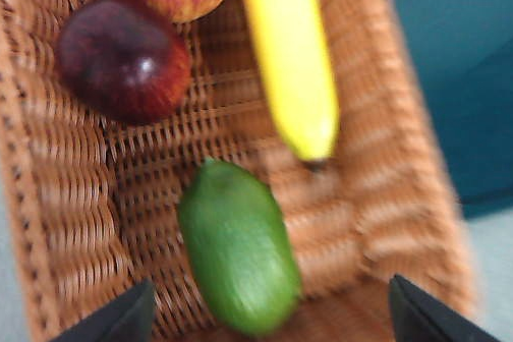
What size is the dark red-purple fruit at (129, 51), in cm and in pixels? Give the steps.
Real size ≈ 5.4 cm
Edge pixels: (91, 107), (156, 14)
Size in the image = sqrt((156 - 91)^2 + (107 - 14)^2) = 113 px
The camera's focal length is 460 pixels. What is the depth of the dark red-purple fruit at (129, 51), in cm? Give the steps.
Distance from the camera = focal length * real size / size in the image = 460 * 5.4 / 113 = 22.0 cm
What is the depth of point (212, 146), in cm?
26.9
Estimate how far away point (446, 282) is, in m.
0.220
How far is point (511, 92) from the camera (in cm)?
30.6
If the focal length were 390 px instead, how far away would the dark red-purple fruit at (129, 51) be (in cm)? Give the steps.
Distance from the camera = focal length * real size / size in the image = 390 * 5.4 / 113 = 18.6 cm
